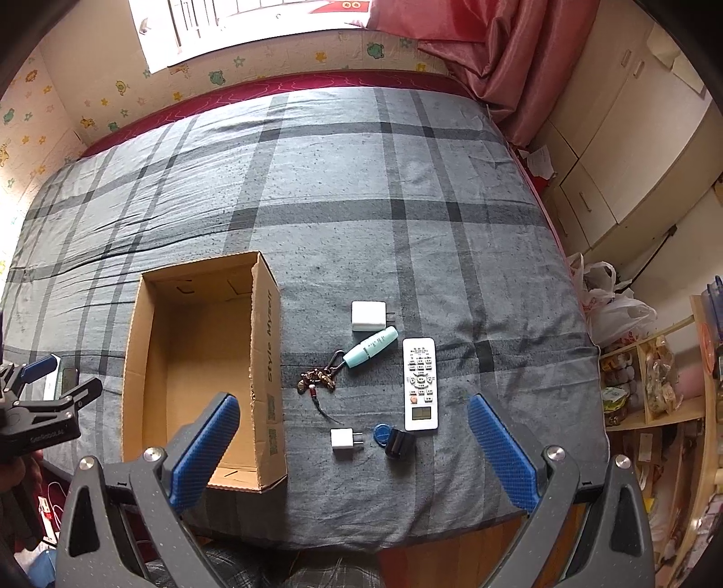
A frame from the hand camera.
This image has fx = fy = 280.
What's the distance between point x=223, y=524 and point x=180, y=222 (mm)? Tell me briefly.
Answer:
Straight line: 604mm.
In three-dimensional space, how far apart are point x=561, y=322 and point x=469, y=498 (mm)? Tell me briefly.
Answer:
Around 343mm.
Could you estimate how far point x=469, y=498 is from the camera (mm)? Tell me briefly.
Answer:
It's roughly 319mm from the lens.
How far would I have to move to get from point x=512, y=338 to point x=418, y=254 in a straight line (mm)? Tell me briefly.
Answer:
Estimated: 218mm.
